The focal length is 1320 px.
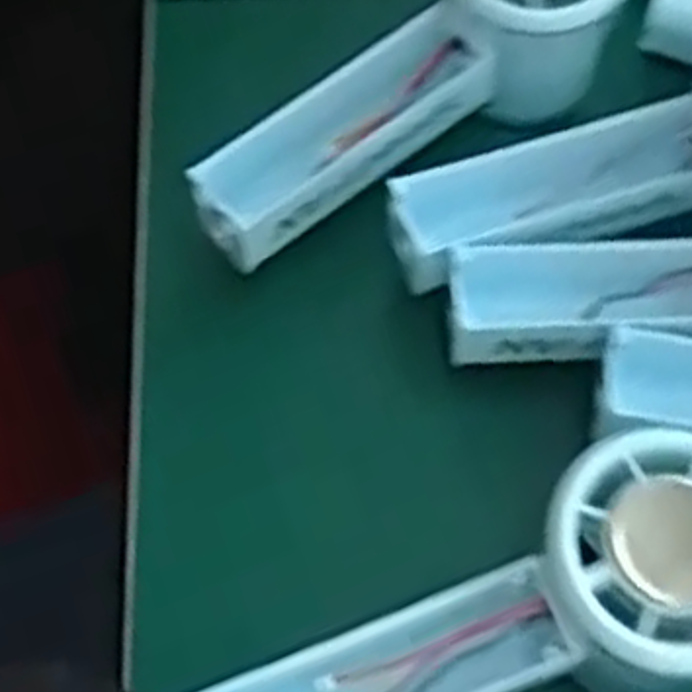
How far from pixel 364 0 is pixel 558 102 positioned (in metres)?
0.082

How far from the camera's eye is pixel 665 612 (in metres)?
0.306

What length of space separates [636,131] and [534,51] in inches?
1.53

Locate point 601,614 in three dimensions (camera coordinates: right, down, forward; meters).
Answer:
(0.059, 0.062, 0.308)

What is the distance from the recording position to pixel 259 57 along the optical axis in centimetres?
46.3

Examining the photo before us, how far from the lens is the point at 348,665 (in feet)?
1.078

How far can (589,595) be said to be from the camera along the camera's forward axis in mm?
308

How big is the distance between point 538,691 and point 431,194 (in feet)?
0.456

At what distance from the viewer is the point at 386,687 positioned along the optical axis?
33.3 centimetres

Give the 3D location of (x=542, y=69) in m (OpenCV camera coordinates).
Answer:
(0.061, -0.085, 0.399)

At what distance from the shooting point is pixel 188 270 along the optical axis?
1.389ft

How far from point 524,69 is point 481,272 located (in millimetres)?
74

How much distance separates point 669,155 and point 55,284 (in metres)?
0.488

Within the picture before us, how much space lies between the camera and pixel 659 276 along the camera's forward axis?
37.0 cm

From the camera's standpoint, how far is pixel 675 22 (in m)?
0.418

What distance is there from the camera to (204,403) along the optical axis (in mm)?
426

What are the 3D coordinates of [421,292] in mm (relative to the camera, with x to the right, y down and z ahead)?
(22, -16, 382)
